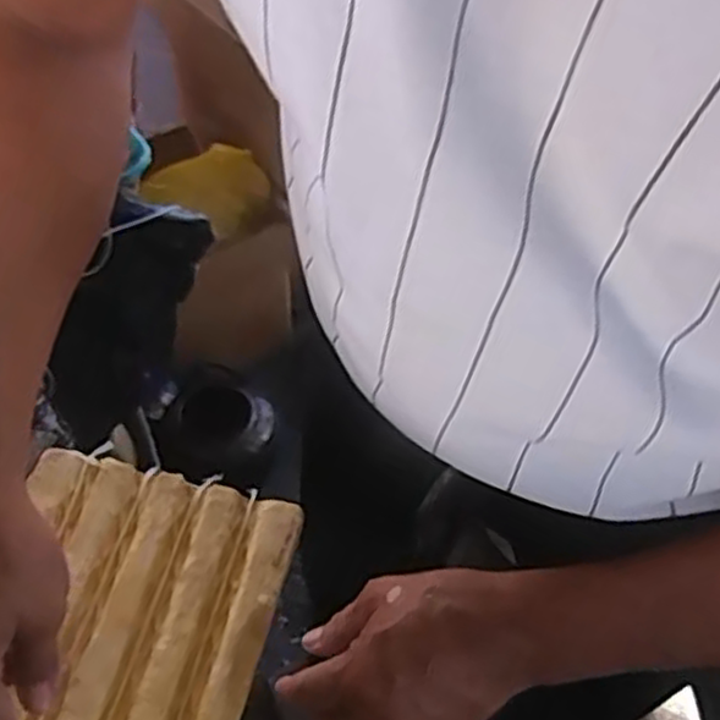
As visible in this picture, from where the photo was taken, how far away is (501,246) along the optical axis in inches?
10.11

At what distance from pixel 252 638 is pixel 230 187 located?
1.02 meters

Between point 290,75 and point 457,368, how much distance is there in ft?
0.37

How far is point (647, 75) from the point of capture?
212 mm

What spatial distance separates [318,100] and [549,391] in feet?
0.40

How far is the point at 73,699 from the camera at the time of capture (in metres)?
0.47

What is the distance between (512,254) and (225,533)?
35.5 cm

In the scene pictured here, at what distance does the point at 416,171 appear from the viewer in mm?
244

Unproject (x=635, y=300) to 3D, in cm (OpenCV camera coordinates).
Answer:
(8.6, -1.7, 27.4)

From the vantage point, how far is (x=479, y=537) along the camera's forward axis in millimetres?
690

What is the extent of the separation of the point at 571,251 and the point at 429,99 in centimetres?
6.7

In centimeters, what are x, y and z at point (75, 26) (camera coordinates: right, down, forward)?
(-13.0, -14.9, 40.0)

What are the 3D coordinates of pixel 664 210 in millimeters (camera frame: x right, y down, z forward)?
(79, -37, 232)

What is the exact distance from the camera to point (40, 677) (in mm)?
433

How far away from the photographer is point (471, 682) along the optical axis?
407mm

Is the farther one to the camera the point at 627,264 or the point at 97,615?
the point at 97,615

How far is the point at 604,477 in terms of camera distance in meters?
0.35

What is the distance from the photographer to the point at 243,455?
141.7 cm

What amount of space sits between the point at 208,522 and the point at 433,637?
0.21 m
